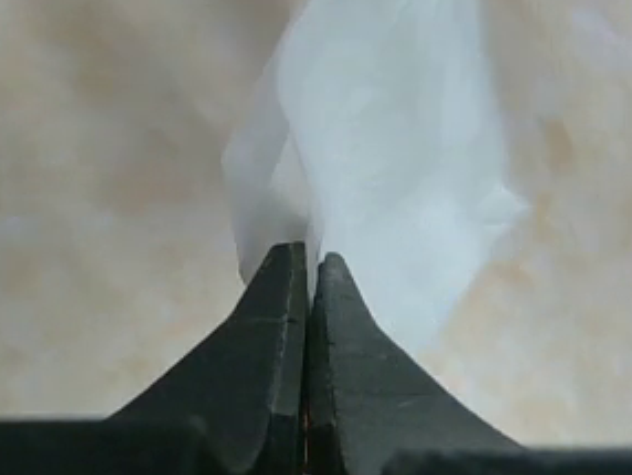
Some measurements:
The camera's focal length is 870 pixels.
The picture puts pixel (487, 206) at a depth of 0.20 m.
The picture puts pixel (239, 25) at a depth of 0.28 m.
The picture puts pixel (69, 334) at a depth of 0.25 m.
The picture puts pixel (500, 25) at a depth of 0.31 m.
The picture puts pixel (54, 407) at a depth of 0.24 m.
